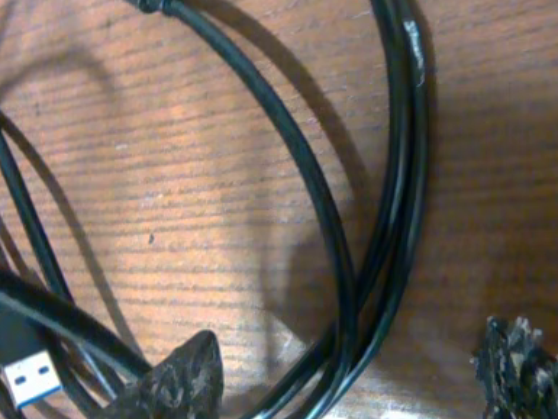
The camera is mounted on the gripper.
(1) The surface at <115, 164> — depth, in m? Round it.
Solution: 0.14
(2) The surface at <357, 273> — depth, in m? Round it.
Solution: 0.11
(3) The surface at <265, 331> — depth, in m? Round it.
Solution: 0.12
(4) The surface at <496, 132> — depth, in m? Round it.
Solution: 0.09
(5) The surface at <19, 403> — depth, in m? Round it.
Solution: 0.15
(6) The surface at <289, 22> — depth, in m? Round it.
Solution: 0.11
